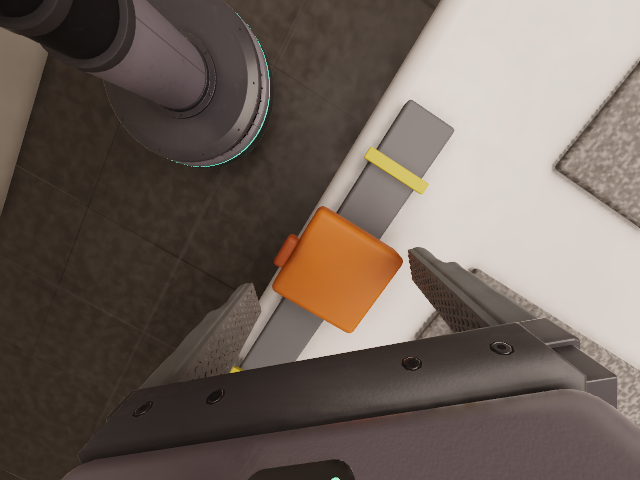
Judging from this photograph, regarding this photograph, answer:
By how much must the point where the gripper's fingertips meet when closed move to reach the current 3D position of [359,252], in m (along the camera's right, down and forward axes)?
(0.021, -0.021, 0.005)

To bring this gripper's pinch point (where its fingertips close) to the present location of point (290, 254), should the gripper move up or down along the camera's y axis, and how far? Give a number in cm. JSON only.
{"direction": "up", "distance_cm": 2.0}

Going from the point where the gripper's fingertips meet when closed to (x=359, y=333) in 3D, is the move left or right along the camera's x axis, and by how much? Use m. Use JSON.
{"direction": "right", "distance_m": 0.031}

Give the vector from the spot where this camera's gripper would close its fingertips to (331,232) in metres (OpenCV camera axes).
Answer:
(0.000, -0.035, 0.003)

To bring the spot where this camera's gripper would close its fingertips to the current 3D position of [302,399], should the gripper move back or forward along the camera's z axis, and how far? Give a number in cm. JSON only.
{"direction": "back", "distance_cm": 12.4}

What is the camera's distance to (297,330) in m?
0.244

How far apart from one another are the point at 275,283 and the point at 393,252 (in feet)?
0.304

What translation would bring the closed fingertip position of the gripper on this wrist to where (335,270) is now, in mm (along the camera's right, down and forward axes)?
(3, -7, 9)

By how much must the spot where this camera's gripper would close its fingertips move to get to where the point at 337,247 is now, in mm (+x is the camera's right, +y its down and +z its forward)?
(5, -24, 5)

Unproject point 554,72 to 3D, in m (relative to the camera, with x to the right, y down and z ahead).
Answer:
(0.181, -0.129, 0.198)

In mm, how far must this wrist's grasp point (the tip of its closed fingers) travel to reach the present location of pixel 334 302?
24

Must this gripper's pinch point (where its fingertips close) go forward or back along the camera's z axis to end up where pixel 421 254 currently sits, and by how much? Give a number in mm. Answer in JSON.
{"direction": "back", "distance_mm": 25}

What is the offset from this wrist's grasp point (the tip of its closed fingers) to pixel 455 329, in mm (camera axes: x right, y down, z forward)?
(52, 10, -69)

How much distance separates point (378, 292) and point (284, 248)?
0.079m

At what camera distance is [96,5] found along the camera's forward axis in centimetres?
34.7

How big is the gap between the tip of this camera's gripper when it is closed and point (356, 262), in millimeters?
24

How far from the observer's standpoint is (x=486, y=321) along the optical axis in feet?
0.283

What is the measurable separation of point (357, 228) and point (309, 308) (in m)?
0.073

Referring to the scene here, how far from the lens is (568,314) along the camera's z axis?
0.243 meters

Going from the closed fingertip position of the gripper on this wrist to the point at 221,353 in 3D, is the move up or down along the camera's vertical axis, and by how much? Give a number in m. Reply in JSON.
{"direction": "down", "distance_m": 0.027}
